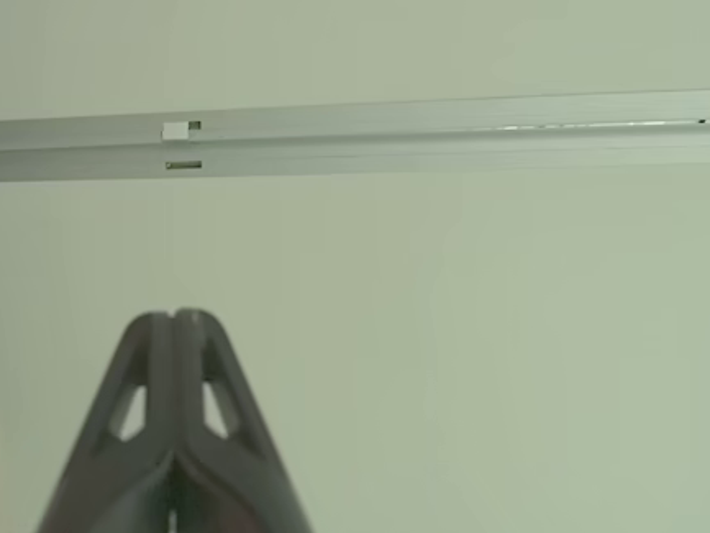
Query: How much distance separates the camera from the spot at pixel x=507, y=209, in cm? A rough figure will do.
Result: around 89 centimeters
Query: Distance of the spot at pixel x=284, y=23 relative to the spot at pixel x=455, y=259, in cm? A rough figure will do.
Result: around 32 centimeters
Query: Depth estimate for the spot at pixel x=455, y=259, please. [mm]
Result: around 909 millimeters
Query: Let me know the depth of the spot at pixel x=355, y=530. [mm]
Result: around 1107 millimeters
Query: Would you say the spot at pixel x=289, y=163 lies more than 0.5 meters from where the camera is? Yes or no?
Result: yes
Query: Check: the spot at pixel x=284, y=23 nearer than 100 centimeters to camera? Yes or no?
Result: yes
